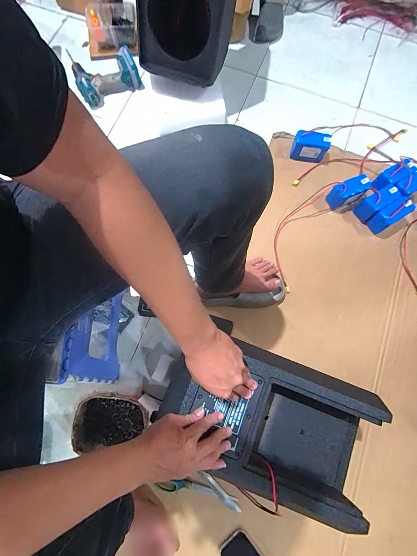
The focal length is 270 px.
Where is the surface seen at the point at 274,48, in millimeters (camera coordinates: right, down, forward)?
(255, -882, 1107)

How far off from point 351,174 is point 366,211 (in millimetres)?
158

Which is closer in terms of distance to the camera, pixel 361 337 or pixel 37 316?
pixel 37 316

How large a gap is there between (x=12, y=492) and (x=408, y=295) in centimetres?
102.7

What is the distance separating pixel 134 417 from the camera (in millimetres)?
702

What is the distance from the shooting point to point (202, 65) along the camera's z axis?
0.85 meters

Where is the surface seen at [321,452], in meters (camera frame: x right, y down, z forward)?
(0.221, 0.343, 0.507)

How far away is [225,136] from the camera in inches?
12.26

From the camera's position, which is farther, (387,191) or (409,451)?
(387,191)

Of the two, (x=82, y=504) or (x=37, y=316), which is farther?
(x=37, y=316)

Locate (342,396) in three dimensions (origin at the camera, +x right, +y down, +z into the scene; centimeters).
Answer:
(23.4, 21.1, 46.2)

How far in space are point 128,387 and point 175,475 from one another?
42.7 centimetres

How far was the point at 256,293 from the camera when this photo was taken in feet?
2.53

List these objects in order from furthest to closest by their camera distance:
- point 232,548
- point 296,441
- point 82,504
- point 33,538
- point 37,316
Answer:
1. point 232,548
2. point 296,441
3. point 37,316
4. point 82,504
5. point 33,538

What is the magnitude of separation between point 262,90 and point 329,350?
0.98 m

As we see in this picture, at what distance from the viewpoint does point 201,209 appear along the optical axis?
1.053 feet

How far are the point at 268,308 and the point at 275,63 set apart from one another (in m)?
0.96

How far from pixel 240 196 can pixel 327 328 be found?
2.093 feet

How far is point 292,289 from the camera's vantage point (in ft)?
2.77

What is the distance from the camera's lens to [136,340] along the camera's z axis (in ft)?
2.52

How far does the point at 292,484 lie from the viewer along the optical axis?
427 millimetres

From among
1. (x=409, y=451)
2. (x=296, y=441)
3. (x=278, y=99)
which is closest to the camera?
(x=296, y=441)

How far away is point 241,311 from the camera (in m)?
0.81
